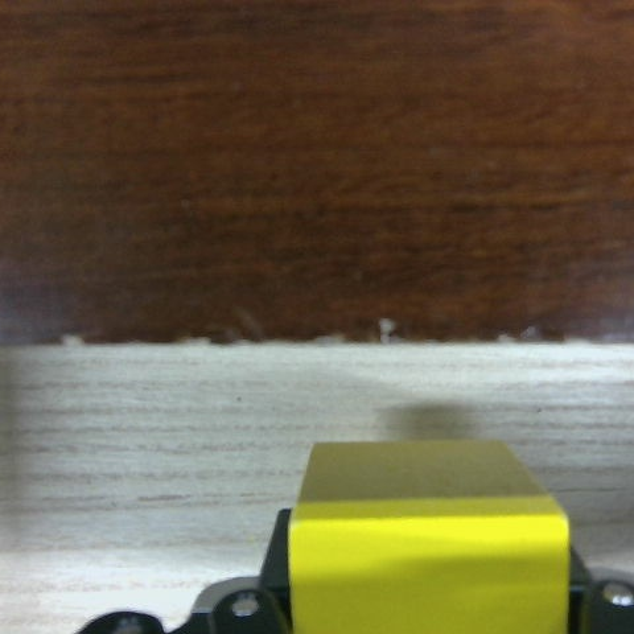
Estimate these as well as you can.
gap fingertips the block at x=428, y=535 (inches):
2.3
